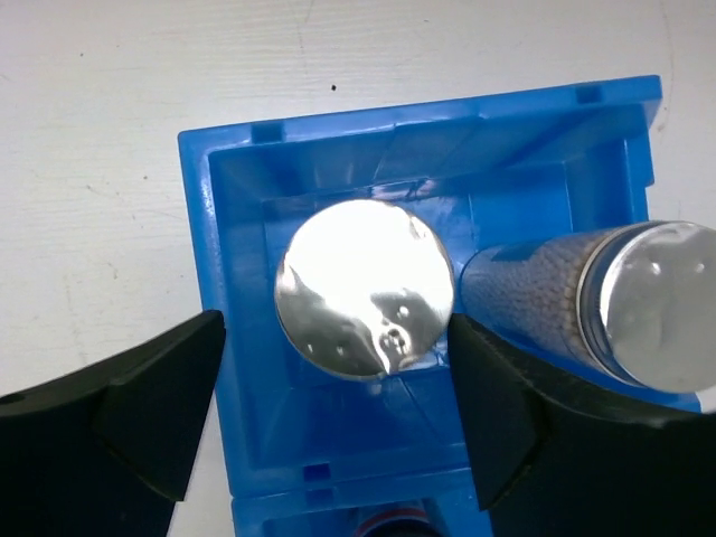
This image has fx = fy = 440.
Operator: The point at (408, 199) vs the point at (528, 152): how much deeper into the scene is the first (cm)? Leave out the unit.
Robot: 4.0
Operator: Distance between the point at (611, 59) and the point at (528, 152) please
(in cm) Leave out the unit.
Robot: 11.9
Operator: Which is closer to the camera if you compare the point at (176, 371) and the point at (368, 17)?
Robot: point at (176, 371)
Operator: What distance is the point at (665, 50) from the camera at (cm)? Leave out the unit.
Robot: 29.7
